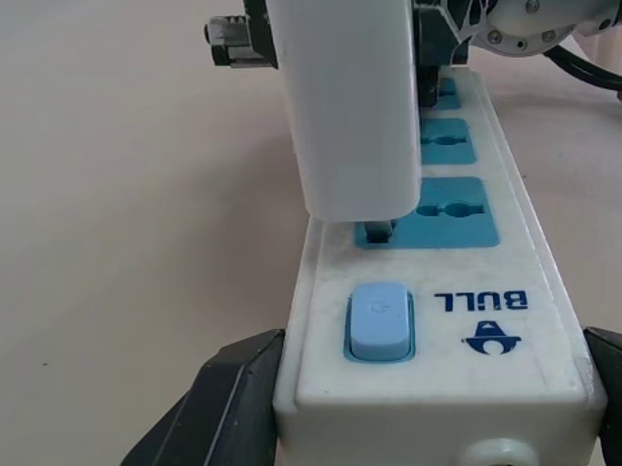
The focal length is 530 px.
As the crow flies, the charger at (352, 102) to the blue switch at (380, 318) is 3.8 cm.
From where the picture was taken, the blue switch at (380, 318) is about 9.9 cm away.
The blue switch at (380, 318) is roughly 1.2 cm across.
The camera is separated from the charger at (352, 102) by 8.8 cm.
